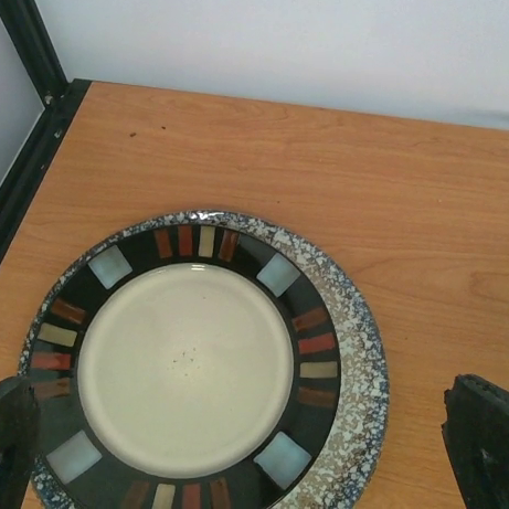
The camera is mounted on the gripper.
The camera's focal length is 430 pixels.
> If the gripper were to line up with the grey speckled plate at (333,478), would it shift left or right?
right
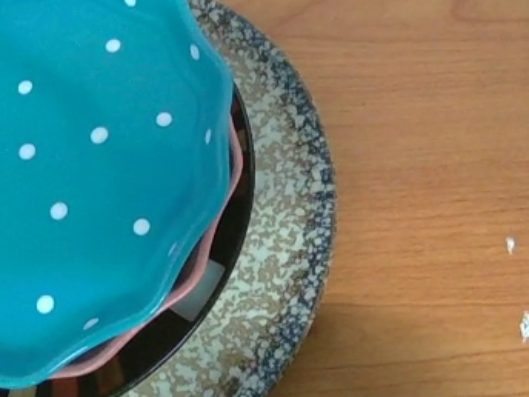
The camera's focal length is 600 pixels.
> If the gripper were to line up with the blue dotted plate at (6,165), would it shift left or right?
left
